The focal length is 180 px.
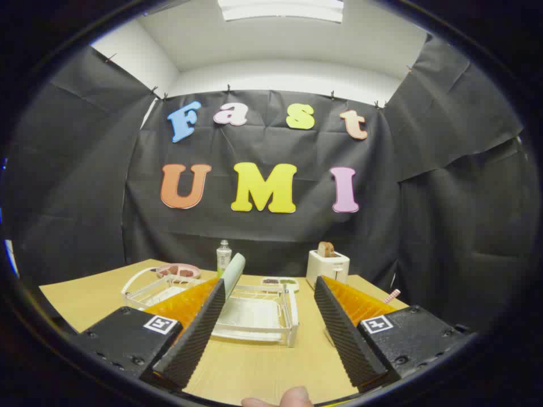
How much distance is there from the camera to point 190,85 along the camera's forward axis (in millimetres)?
1159

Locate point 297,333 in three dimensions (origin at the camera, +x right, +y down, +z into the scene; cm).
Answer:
(6.4, 36.2, 32.9)

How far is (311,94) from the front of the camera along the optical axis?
1119 mm

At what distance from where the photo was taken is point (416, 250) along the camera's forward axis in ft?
2.424

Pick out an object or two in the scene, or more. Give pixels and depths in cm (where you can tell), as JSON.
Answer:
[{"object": "pink dish", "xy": [179, 270], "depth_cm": 75.0}, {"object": "white dish rack", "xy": [267, 316], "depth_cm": 41.9}, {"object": "wooden table", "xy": [256, 367]}, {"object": "white toaster", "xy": [328, 265], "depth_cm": 62.7}, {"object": "pale green plate", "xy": [233, 274]}, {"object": "white wire basket", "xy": [154, 288]}]

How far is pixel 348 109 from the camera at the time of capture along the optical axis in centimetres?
109.8

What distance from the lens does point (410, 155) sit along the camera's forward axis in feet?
2.674

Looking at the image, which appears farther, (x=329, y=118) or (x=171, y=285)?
(x=329, y=118)

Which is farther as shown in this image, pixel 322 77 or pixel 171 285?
pixel 322 77

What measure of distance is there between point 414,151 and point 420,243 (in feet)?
1.990

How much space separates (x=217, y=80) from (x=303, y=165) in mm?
1175

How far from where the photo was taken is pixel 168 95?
1.139 meters

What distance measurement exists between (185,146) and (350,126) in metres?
1.129

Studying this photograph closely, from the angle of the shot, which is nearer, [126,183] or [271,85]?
[126,183]

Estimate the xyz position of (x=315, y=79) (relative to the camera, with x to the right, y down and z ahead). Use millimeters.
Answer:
(368, -1217, 1156)

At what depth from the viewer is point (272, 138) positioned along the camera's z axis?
1080 mm

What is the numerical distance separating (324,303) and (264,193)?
3.098 ft

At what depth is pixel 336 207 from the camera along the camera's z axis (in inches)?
39.24
